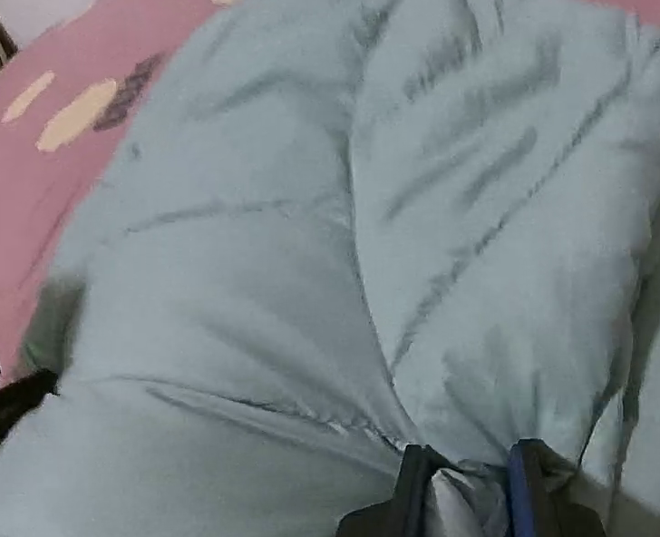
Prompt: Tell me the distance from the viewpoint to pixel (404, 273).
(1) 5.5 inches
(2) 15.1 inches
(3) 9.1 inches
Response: (1) 5.5 inches

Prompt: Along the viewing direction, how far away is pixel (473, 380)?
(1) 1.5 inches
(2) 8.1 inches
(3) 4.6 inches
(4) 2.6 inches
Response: (3) 4.6 inches

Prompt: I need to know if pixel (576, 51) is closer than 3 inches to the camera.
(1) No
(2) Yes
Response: (1) No

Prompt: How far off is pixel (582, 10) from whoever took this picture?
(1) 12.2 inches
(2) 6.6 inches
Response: (2) 6.6 inches

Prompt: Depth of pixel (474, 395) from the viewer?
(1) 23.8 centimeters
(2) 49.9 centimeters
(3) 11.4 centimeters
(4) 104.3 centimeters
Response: (3) 11.4 centimeters

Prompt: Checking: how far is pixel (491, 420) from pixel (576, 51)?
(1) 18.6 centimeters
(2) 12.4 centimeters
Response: (2) 12.4 centimeters

